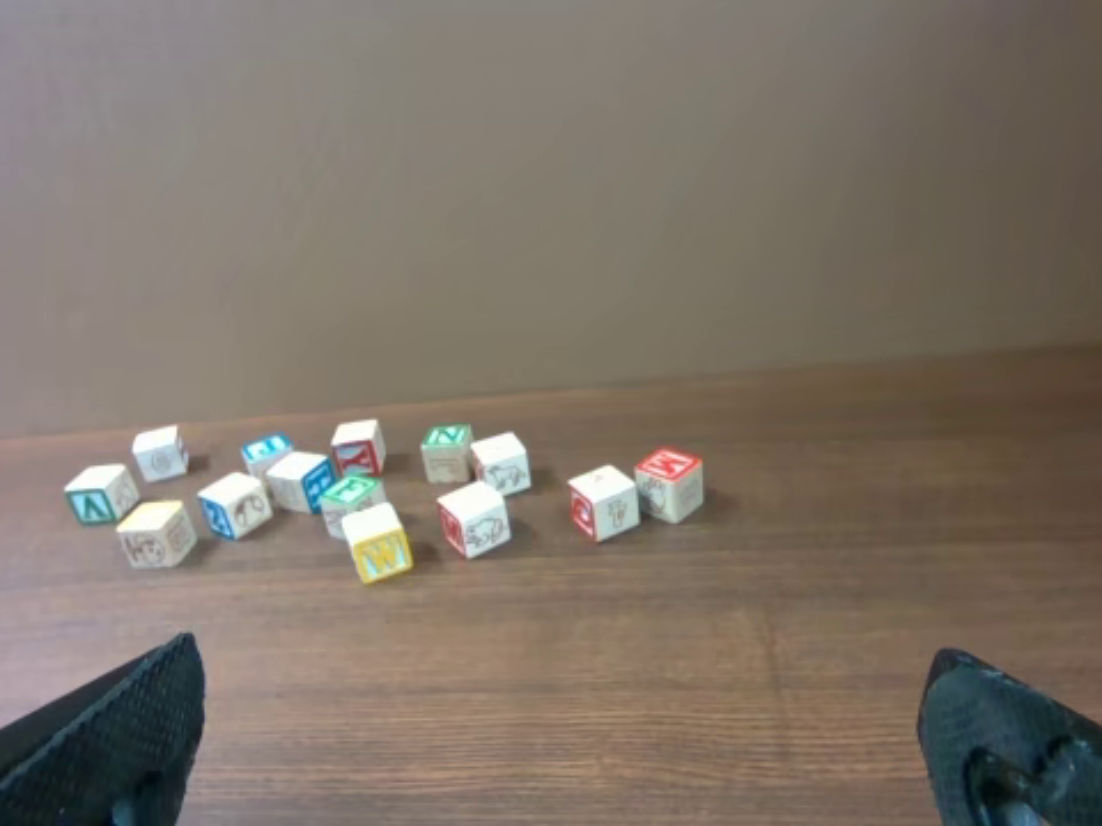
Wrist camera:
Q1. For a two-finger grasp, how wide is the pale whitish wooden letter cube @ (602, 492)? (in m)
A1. 0.040 m

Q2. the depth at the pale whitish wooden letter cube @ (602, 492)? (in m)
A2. 0.429 m

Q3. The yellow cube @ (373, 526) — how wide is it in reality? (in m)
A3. 0.030 m

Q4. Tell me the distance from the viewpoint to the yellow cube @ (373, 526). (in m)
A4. 0.421 m

